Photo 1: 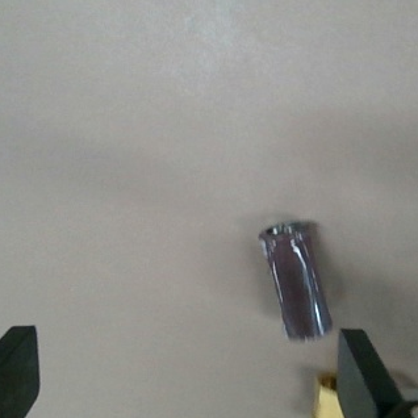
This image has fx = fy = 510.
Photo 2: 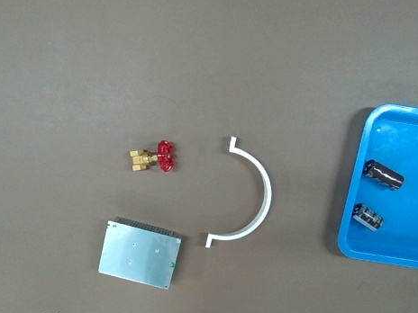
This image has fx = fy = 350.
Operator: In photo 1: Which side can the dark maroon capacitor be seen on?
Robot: right
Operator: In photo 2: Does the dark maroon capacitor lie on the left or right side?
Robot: right
